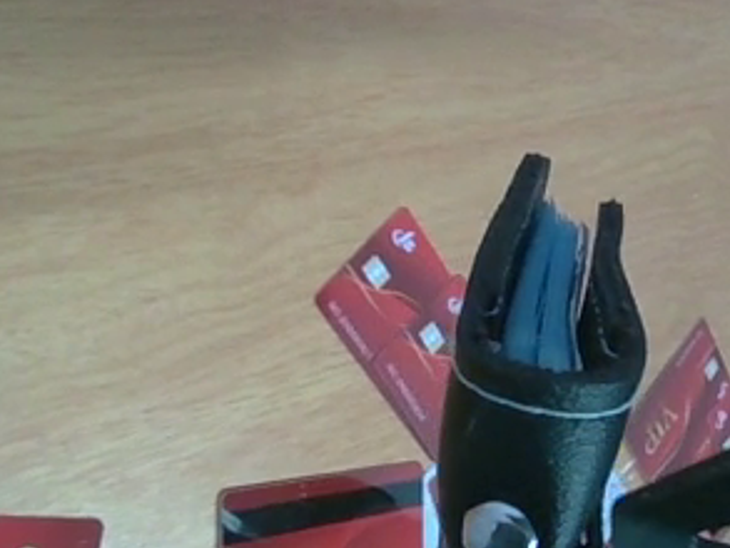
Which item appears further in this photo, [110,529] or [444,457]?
[110,529]

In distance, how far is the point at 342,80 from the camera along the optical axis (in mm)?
348

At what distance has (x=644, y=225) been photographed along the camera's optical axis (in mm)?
453

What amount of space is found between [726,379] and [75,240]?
1.138 feet

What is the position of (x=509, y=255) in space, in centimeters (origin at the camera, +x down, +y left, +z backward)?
(-0.2, -1.6, -10.4)

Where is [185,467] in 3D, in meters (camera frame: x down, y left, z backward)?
(0.061, 0.055, -0.316)

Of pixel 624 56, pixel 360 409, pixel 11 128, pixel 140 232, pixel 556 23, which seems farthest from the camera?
pixel 624 56

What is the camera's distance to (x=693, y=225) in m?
0.477

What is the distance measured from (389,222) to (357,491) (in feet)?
0.323

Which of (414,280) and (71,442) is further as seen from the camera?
(414,280)

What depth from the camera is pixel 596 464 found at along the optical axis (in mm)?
81

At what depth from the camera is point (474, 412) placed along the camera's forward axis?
82 millimetres

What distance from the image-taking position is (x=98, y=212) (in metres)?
0.298

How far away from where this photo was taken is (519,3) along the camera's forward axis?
39.9cm

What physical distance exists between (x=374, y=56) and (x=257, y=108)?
0.053 metres

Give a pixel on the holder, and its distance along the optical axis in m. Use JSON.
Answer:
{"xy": [544, 330], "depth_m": 0.089}

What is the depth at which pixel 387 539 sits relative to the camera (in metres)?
0.362
